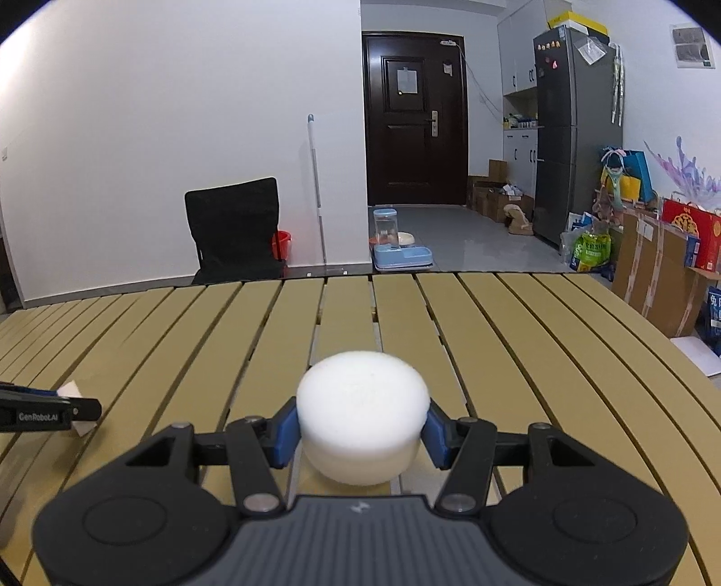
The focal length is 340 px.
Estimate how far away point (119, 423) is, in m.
0.214
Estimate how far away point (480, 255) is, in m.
2.154
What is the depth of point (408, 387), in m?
0.120
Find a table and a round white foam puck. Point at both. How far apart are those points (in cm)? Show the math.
Table: at (518, 343), depth: about 29.8 cm
Round white foam puck: at (363, 417), depth: about 11.0 cm
Difference across the image: about 15.1 cm
Depth difference = 29.8 - 11.0 = 18.8 cm
Straight-line distance = sqrt(difference across the image^2 + depth difference^2) = sqrt(15.1^2 + 18.8^2) = 24.1 cm
